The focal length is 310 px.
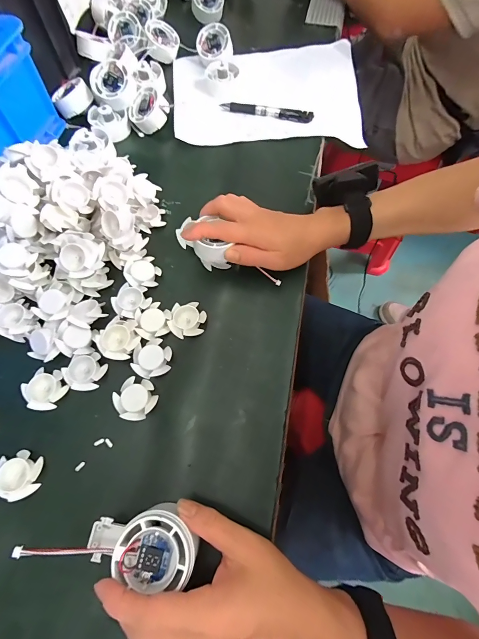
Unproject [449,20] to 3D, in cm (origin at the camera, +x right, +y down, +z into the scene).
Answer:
(34.9, -49.6, 53.5)

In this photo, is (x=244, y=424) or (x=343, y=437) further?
(x=343, y=437)

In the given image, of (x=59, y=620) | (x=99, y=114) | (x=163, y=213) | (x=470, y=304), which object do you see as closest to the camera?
(x=470, y=304)

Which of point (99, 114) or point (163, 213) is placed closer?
point (163, 213)

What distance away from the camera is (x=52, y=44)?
0.444 m

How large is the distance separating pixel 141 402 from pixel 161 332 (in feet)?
0.247

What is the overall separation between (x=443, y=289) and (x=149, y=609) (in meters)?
0.294

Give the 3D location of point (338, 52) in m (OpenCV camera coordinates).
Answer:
(0.163, -0.439, 0.529)

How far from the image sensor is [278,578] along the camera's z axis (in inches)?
8.47

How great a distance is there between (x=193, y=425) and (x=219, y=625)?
0.149m

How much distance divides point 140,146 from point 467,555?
1.825 ft

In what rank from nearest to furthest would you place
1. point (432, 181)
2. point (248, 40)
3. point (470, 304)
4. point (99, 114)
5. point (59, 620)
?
point (470, 304), point (59, 620), point (432, 181), point (99, 114), point (248, 40)

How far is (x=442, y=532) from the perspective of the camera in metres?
0.188

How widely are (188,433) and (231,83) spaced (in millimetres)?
508

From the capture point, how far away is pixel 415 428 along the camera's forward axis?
0.220 m

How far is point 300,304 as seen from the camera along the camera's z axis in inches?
13.78

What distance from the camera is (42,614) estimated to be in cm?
24.9

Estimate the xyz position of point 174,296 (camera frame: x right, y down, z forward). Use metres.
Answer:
(-0.076, -0.025, 0.360)

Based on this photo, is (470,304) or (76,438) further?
(76,438)

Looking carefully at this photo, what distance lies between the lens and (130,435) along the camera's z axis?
0.300 m

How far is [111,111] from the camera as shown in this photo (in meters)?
0.441

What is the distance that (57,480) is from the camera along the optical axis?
0.287 m

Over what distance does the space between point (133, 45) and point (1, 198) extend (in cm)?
36.3
